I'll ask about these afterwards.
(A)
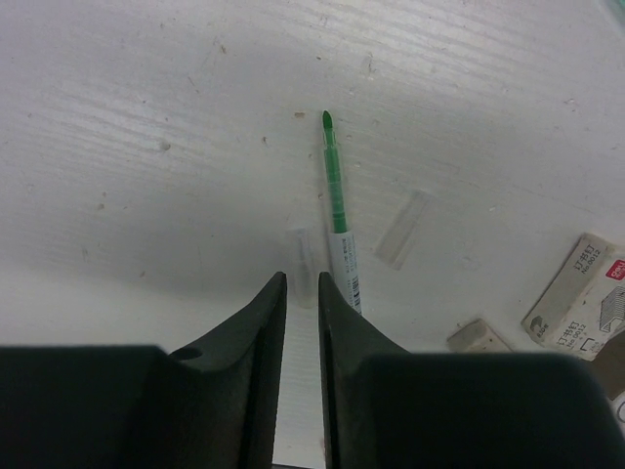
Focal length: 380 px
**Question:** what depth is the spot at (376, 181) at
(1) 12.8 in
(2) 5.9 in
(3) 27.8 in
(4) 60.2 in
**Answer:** 2

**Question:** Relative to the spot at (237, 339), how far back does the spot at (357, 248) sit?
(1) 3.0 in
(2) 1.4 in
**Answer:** 1

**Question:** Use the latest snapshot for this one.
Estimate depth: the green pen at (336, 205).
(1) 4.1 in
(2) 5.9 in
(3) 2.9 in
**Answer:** 2

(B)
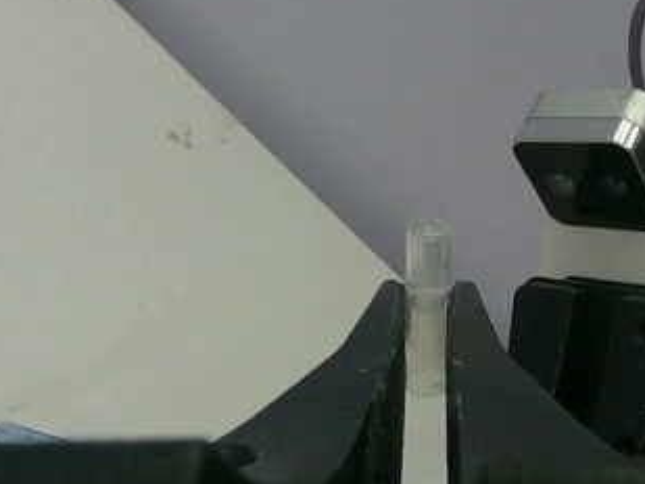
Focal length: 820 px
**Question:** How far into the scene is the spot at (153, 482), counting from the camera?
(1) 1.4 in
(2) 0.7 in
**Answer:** 1

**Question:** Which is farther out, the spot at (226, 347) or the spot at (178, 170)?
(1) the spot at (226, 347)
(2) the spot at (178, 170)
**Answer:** 2

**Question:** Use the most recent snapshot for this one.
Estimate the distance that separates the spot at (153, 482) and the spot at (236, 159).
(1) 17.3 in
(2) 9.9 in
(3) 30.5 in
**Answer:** 3

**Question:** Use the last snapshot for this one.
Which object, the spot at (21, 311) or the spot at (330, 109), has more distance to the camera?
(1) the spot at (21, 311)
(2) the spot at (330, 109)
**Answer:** 2

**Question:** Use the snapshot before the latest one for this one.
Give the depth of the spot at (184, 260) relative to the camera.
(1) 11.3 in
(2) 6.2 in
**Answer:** 2

